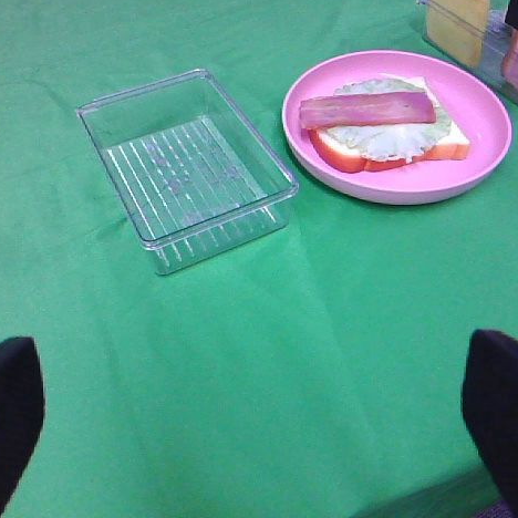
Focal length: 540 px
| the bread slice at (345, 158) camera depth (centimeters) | 50 |
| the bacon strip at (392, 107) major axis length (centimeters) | 13 |
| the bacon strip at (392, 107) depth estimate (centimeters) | 52 |
